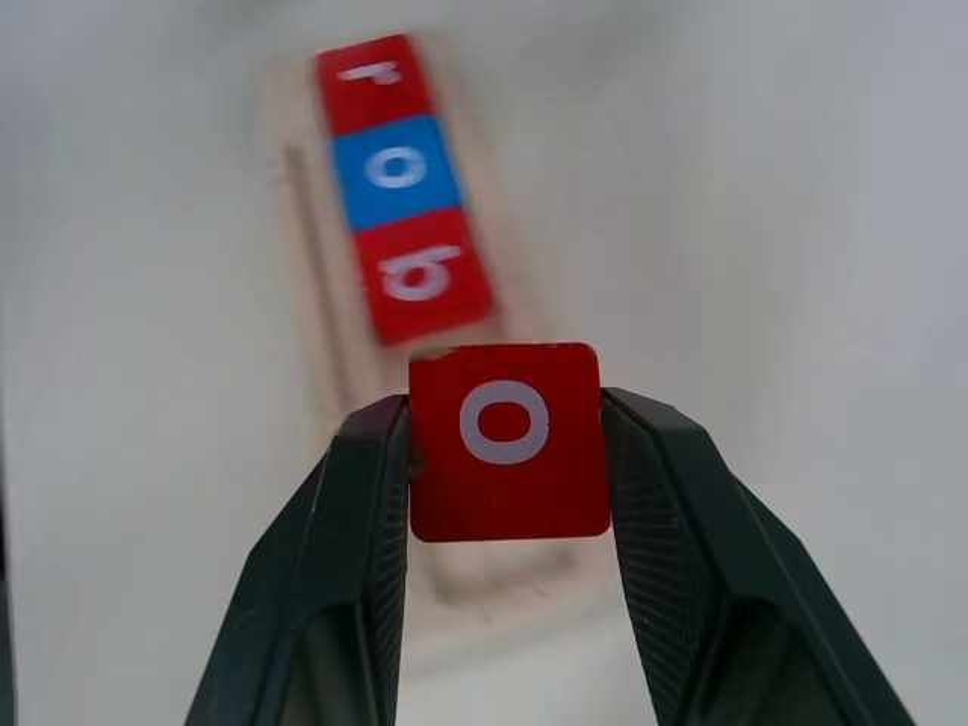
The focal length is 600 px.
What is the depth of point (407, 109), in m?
0.179
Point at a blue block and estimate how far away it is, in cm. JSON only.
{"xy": [395, 170], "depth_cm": 17.1}
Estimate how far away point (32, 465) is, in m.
0.167
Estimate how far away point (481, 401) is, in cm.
9.8
